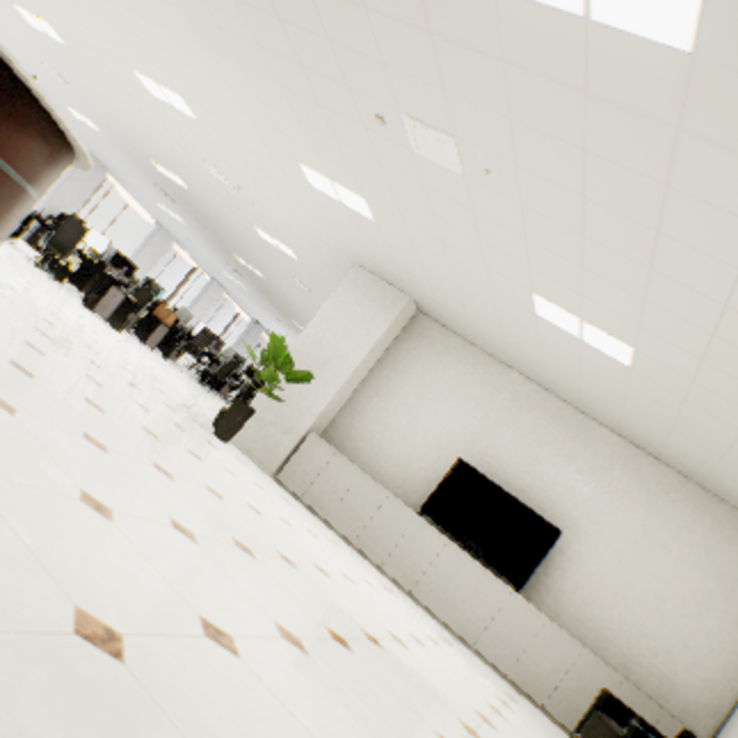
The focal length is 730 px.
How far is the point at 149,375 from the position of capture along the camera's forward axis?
988 centimetres

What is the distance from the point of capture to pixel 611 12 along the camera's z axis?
3.24 metres

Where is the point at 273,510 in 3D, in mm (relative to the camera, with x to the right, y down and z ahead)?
(-906, 1284, 6664)

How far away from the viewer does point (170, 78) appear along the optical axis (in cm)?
835

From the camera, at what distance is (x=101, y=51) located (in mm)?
9296

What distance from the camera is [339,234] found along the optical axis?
9421mm

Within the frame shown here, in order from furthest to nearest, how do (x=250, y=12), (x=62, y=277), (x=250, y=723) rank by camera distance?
(x=62, y=277)
(x=250, y=12)
(x=250, y=723)

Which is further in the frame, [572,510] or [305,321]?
[305,321]

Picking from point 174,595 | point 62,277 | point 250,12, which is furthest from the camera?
point 62,277

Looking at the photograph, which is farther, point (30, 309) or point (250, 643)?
point (30, 309)

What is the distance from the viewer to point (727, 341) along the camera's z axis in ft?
17.1

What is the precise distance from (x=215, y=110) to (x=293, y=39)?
124 inches

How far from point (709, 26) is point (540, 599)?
6924 millimetres

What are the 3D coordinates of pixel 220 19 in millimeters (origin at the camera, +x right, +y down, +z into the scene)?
(-1267, -2942, 5945)

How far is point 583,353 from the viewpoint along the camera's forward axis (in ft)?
23.9

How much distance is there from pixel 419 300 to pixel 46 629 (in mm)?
8216

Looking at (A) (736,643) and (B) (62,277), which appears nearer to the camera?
(A) (736,643)

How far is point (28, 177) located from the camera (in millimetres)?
2869

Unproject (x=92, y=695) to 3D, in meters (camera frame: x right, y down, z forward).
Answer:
(-0.63, 0.73, 1.62)

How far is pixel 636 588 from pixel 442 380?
327cm

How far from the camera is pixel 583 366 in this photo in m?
7.66

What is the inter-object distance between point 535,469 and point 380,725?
6325 millimetres

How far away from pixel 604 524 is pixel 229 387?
1220 cm
